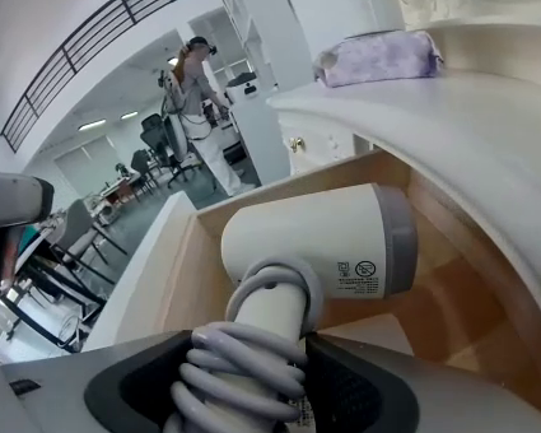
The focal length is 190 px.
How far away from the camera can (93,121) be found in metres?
3.046

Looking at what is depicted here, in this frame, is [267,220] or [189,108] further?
[189,108]

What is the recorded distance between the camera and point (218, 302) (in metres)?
0.170

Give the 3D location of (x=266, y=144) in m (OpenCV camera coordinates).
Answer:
(-0.022, -0.504, 1.316)

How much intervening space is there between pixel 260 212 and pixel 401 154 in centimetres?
9.3

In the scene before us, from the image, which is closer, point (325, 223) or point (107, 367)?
point (107, 367)

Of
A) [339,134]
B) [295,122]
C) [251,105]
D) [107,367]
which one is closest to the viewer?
[107,367]

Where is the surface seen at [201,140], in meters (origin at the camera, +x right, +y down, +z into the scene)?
(-0.578, -0.662, 1.546)

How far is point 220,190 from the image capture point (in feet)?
7.012

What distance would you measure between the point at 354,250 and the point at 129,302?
13.4 cm

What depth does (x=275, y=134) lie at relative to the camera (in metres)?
1.281

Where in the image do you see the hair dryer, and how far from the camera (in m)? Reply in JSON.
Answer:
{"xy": [320, 243], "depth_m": 0.105}

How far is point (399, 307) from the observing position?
136 mm

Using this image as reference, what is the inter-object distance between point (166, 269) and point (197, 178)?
2.888m

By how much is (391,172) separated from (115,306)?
0.274 meters

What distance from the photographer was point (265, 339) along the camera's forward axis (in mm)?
75

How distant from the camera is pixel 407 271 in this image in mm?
96

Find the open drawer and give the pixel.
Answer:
(466, 292)

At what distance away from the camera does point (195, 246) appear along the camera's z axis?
175mm
